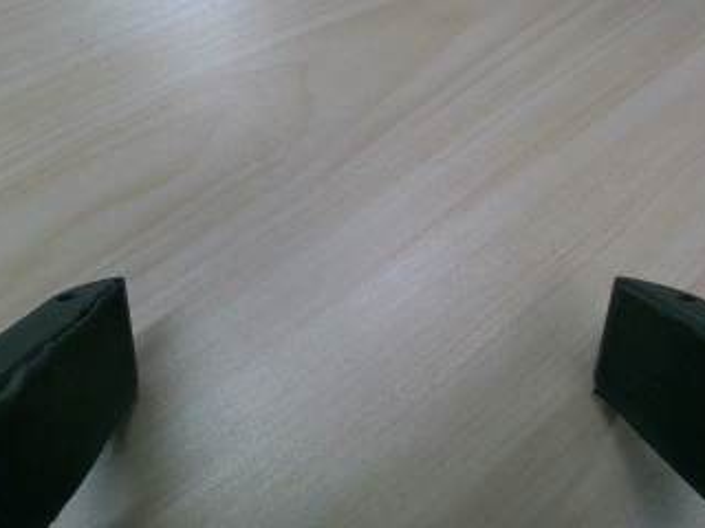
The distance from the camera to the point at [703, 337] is 0.065 meters.
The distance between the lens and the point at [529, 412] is 0.100 meters.
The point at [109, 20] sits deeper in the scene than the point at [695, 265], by 0.026 meters.
